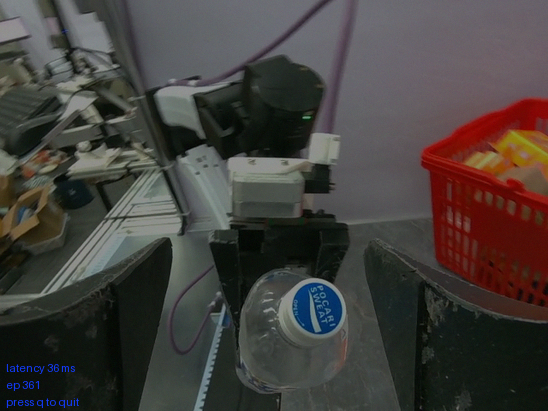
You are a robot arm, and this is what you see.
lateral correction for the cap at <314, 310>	right
